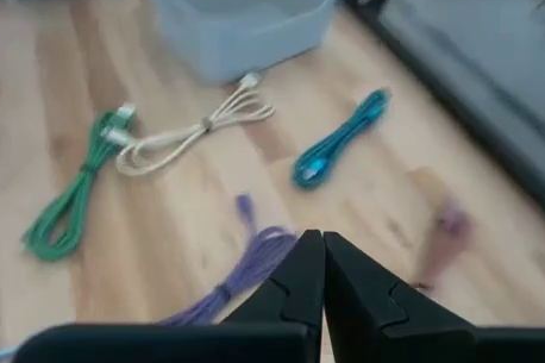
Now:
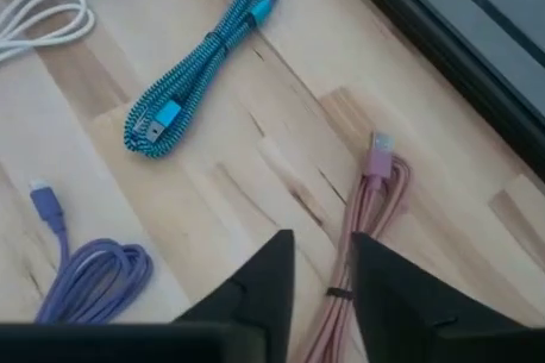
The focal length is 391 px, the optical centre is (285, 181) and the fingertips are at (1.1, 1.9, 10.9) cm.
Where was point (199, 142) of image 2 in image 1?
[333, 185]
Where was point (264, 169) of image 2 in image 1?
[373, 208]
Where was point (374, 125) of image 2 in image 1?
[447, 192]
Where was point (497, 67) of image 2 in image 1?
[538, 162]
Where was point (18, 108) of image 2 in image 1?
[229, 152]
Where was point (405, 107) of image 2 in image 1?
[470, 184]
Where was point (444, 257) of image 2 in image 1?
[493, 281]
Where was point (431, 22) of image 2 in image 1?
[490, 128]
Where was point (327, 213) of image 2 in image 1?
[413, 242]
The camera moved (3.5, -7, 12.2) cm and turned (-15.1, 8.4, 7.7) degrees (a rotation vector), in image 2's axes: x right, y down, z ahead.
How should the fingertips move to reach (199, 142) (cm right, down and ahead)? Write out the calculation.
In image 1: (333, 185)
Lens distortion: small
With the camera's turn undone = (333, 185) rotated by (15.1, -8.4, -7.7) degrees = (269, 77)
Shift in x = 269 - 199 = 70 px
Pixels from centre = 269 - 285 = -16 px
Depth = (focal length · move right - pixels from centre · move ahead) / shift = (391 · 3.5 - (-16) · 12.2) / 70 = (1368.5 - (-195.2)) / 70 = 1563.7 / 70 = 22.3 cm
Right of the camera = (x - centre x) · depth / focal length = (199 - 285) · 22.3 / 391 = -4.9 cm
Down from the camera = (y - centre y) · depth / focal length = (142 - 181) · 22.3 / 391 = -2.2 cm
Offset = (right, down, depth) - fingertips = (-4.9, -2.2, 22.3) - (1.1, 1.9, 10.9) = (-6.0, -4.1, 11.4) cm
Between the fingers? no
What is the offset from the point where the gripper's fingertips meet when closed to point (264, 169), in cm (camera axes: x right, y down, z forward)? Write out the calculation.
In image 1: (373, 208)
Lens distortion: small
With the camera's turn undone = (373, 208) rotated by (15.1, -8.4, -7.7) degrees = (311, 96)
Shift in y = 96 - 169 = -73 px
Pixels from centre = 96 - 181 = -85 px
Depth = (focal length · move down - pixels from centre · move ahead) / shift = (391 · (-7) - (-85) · 12.2) / (-73) = (-2737 - (-1037)) / (-73) = -1700 / (-73) = 23.3 cm
Right of the camera = (x - centre x) · depth / focal length = (264 - 285) · 23.3 / 391 = -1.3 cm
Down from the camera = (y - centre y) · depth / focal length = (169 - 181) · 23.3 / 391 = -0.7 cm
Offset = (right, down, depth) - fingertips = (-1.3, -0.7, 23.3) - (1.1, 1.9, 10.9) = (-2.4, -2.6, 12.4) cm
Between the fingers? no
